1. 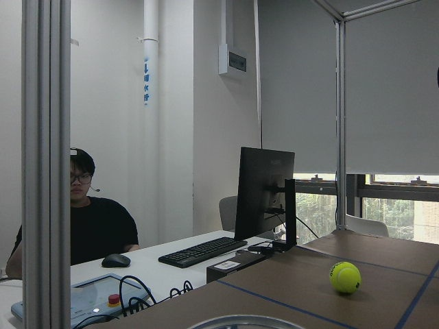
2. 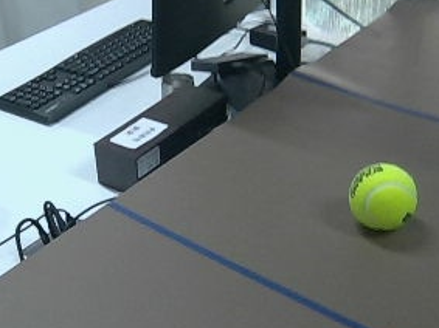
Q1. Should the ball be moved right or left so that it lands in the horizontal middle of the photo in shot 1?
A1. left

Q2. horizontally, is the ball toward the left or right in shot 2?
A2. right

